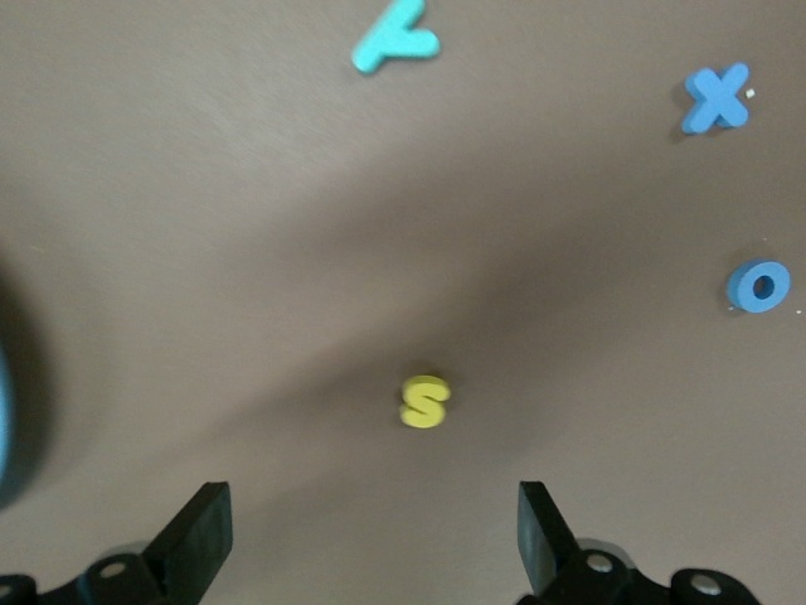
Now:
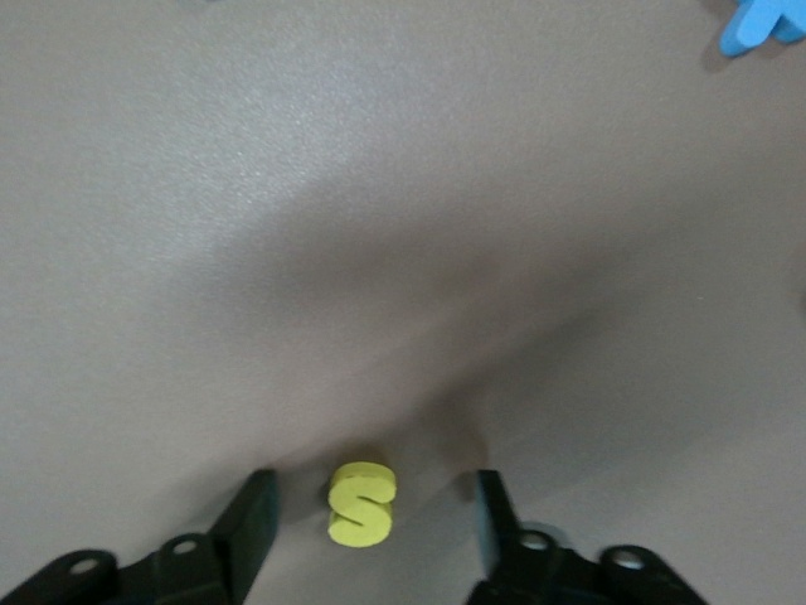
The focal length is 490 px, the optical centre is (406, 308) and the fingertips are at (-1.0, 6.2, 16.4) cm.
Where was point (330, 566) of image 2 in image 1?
[401, 438]
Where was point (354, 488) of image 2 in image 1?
[421, 390]
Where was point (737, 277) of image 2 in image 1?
[678, 273]
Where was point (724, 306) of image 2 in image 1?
[668, 291]
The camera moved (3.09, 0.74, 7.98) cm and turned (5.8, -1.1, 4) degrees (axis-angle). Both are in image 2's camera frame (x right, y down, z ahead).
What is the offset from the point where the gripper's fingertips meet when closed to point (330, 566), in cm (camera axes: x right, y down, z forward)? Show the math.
Match in image 1: (401, 438)
Lens distortion: small
Without the rotation = (401, 438) rotated by (-5.8, 1.1, -4) degrees = (422, 492)
Parallax in x = 422 - 330 = 92 px
Pixels from centre = 422 - 406 = 16 px
Depth = (focal length * move right - pixels from centre * move ahead) / parallax = (490 * 3.09 - 16 * 7.98) / 92 = (1514.1 - 127.68) / 92 = 1386.42 / 92 = 15.1 cm
Right of the camera = (x - centre x) * depth / focal length = (330 - 406) * 15.1 / 490 = -2.3 cm
Down from the camera = (y - centre y) * depth / focal length = (566 - 308) * 15.1 / 490 = 8.0 cm
From the fingertips = (right, down, depth) - fingertips = (-2.3, 8.0, 15.1) - (-1.0, 6.2, 16.4) = (-1.3, 1.8, -1.3) cm
Between the fingers? maybe
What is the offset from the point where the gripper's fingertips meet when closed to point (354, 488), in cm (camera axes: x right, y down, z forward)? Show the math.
Match in image 1: (421, 390)
Lens distortion: small
Without the rotation = (421, 390) rotated by (-5.8, 1.1, -4) degrees = (438, 440)
Parallax in x = 438 - 354 = 84 px
Pixels from centre = 438 - 406 = 32 px
Depth = (focal length * move right - pixels from centre * move ahead) / parallax = (490 * 3.09 - 32 * 7.98) / 84 = (1514.1 - 255.36) / 84 = 1258.74 / 84 = 15.0 cm
Right of the camera = (x - centre x) * depth / focal length = (354 - 406) * 15.0 / 490 = -1.6 cm
Down from the camera = (y - centre y) * depth / focal length = (488 - 308) * 15.0 / 490 = 5.5 cm
From the fingertips = (right, down, depth) - fingertips = (-1.6, 5.5, 15.0) - (-1.0, 6.2, 16.4) = (-0.6, -0.7, -1.4) cm
Between the fingers? yes
